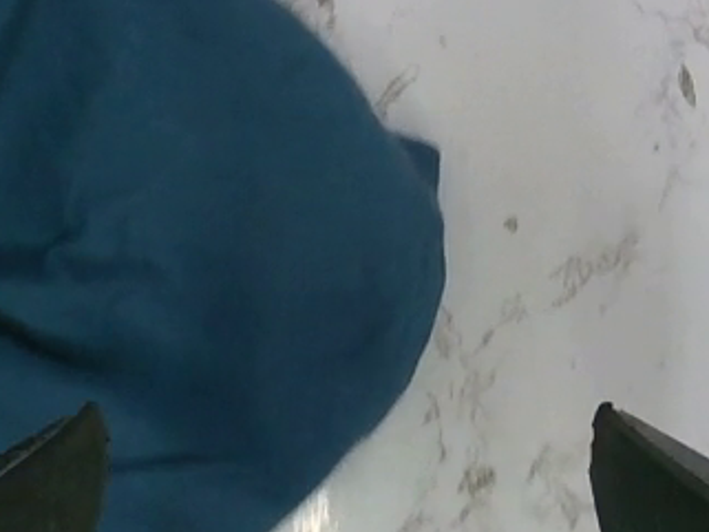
**Is the separation between the spot at (x=694, y=341) and the camera under 7.6 inches?**
No.

**Compute the norm of the vector from the spot at (x=705, y=199) to the spot at (x=694, y=341). Use inches. Digits only.**
1.9

**How far back from the lens is the spot at (x=151, y=259), in inches? Digits only.**
9.5

**depth of the spot at (x=612, y=294)
Use inches. Digits only.**
11.2

**Which is further off, the spot at (x=705, y=199) or the spot at (x=376, y=252)?**
spot at (x=705, y=199)

**What is the true 3D distance from the spot at (x=49, y=126) to the spot at (x=531, y=175), in inches? Digits only.**
5.8

**Estimate depth: the spot at (x=49, y=126). Use inches. Digits only.**
9.6

**The spot at (x=531, y=175) is how far from the camera, in inches? Digits only.**
11.1

